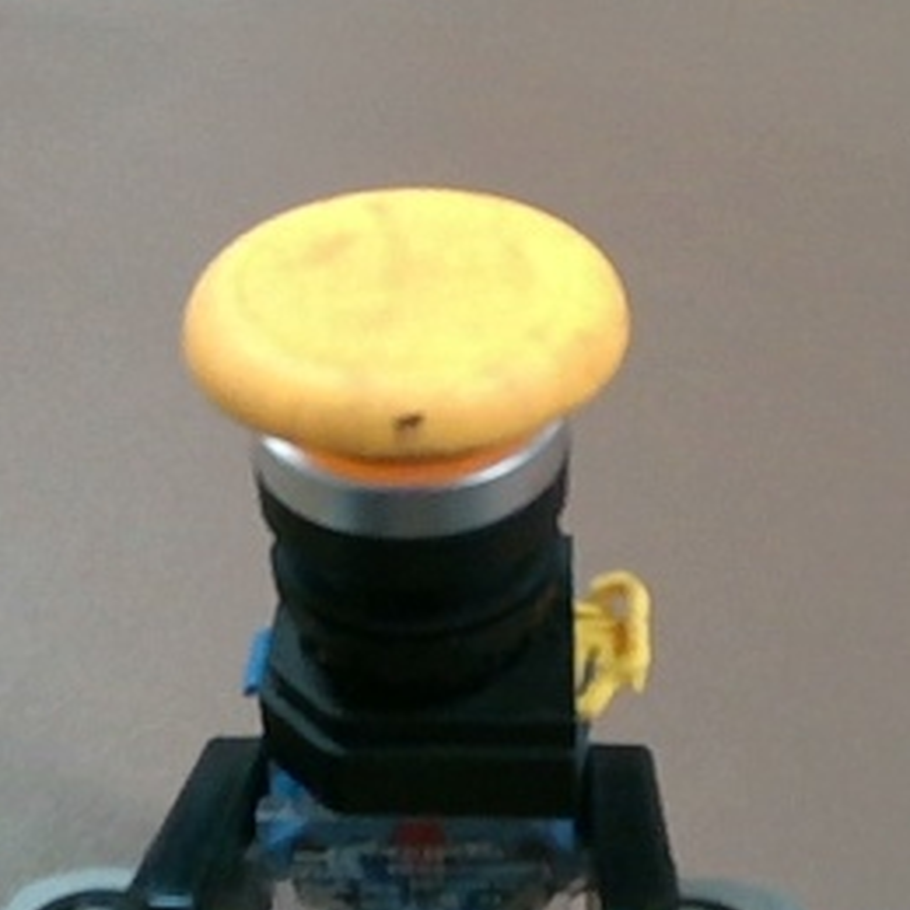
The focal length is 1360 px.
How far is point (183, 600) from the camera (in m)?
0.241
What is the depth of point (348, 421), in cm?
10.3
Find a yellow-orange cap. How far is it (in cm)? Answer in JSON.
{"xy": [386, 327], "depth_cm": 10.9}
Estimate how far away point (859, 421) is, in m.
0.280
